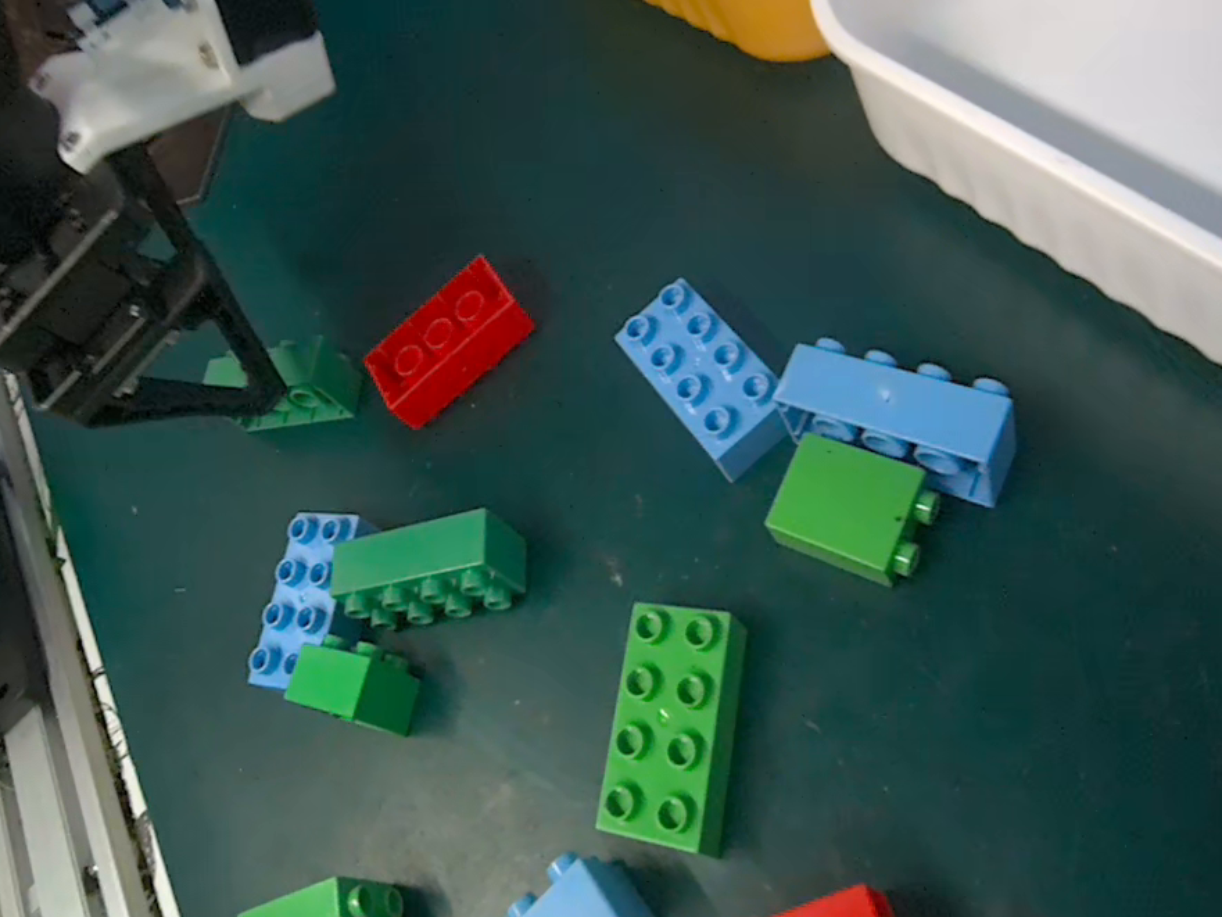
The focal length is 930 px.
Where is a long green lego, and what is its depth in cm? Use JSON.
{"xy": [685, 649], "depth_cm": 27.8}
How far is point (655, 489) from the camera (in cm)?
32.7
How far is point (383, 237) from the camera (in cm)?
44.8
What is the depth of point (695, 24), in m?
0.41
